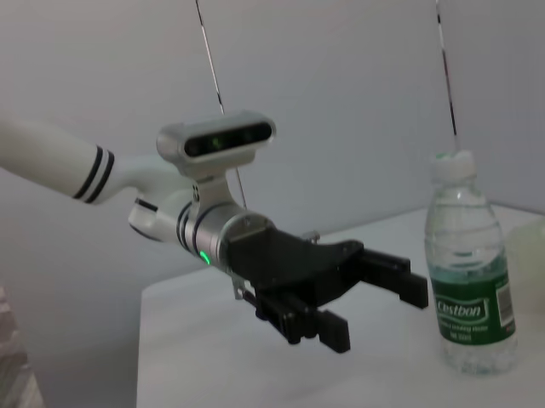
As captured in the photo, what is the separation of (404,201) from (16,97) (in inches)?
25.59

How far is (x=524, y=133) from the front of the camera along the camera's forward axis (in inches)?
29.80

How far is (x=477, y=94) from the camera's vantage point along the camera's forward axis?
2.727 ft

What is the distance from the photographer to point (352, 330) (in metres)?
0.535

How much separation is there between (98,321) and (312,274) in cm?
60.6

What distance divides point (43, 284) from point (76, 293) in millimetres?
49

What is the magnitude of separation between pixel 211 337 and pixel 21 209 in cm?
38.9

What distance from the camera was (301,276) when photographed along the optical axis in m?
0.336

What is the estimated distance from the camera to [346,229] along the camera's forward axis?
0.918 meters

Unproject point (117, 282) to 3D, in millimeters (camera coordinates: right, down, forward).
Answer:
(-259, 125, 833)

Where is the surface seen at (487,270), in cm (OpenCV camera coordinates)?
(15.7, 4.9, 39.0)

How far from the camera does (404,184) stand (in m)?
0.925

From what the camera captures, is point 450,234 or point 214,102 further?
point 214,102

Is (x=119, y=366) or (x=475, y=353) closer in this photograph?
(x=475, y=353)

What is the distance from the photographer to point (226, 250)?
40.7cm

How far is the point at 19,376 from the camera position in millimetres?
1732

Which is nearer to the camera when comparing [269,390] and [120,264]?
[269,390]
